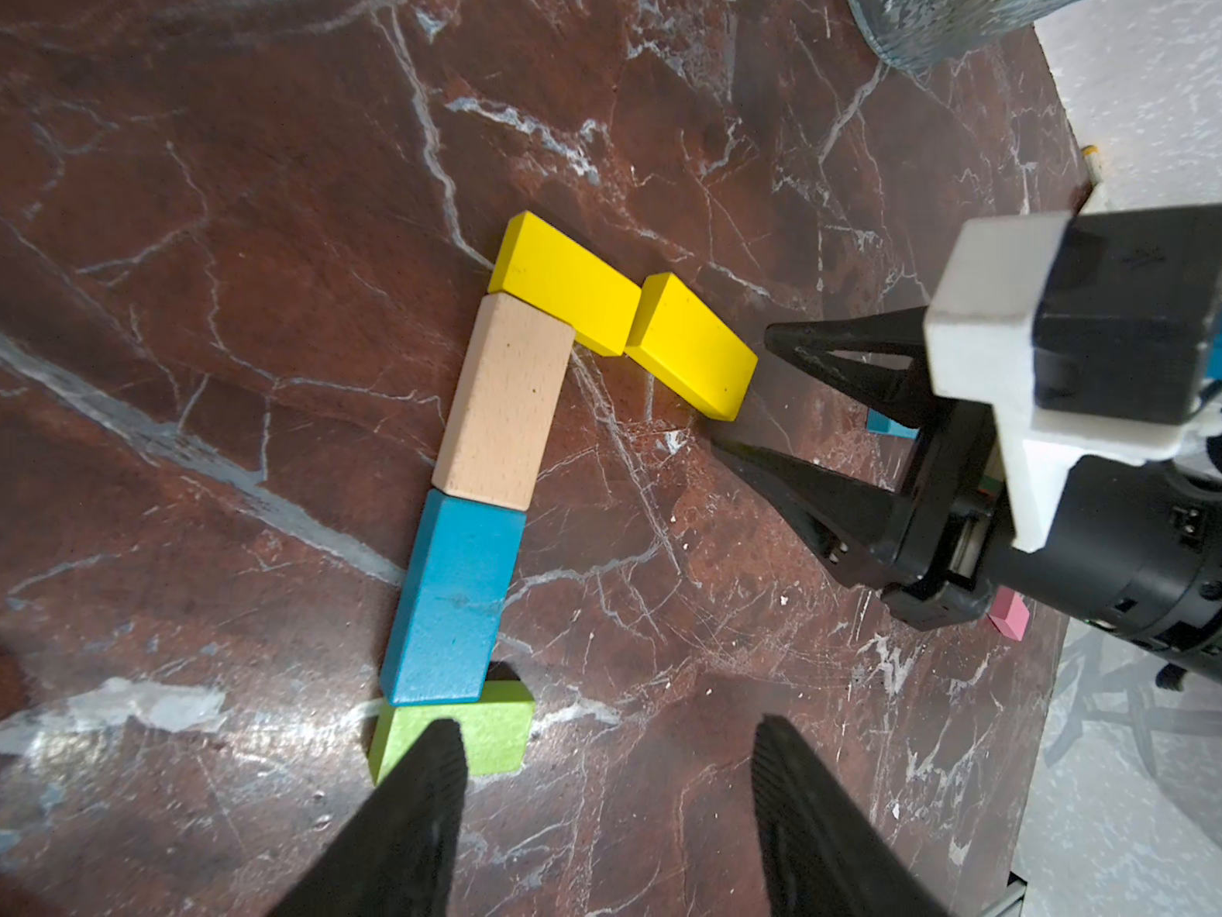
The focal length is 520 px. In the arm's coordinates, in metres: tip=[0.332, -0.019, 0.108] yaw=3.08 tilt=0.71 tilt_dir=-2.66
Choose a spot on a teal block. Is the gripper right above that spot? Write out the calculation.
Teal block: pixel (452, 600)
Where the gripper would land: (453, 598)
Gap right in the image ≈ 0.000 m
Gap up in the image ≈ -0.001 m
Image right, in the arm's axes = (cos(yaw), sin(yaw)) = (cos(3.08), sin(3.08)) = (-0.998, 0.062)
Image up, in the arm's axes = (-sin(yaw), cos(yaw)) = (-0.062, -0.998)
Move = gap right * image right + gap up * image up = 0.000 * (-0.998, 0.062) + (-0.001) * (-0.062, -0.998) = (0.000, 0.001) m
Target = tip + move = (0.332, -0.019) + (0.000, 0.001) = (0.332, -0.018) m
Distance to move = sqrt(0.000^2 + 0.001^2) = 0.001 m
Lined up (within 0.02 m)? 0.001 < 0.02, so yes
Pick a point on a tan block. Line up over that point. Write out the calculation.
Tan block: pixel (505, 406)
Where the gripper would land: (453, 598)
Gap right in the image ≈ 0.018 m
Gap up in the image ≈ 0.054 m
Image right, in the arm's axes = (cos(yaw), sin(yaw)) = (cos(3.08), sin(3.08)) = (-0.998, 0.062)
Image up, in the arm's axes = (-sin(yaw), cos(yaw)) = (-0.062, -0.998)
Move = gap right * image right + gap up * image up = 0.018 * (-0.998, 0.062) + 0.054 * (-0.062, -0.998) = (-0.021, -0.053) m
Target = tip + move = (0.332, -0.019) + (-0.021, -0.053) = (0.311, -0.072) m
Distance to move = sqrt((-0.021)^2 + (-0.053)^2) = 0.057 m
Lined up already (within 0.02 m)? 0.057 >= 0.02, so no
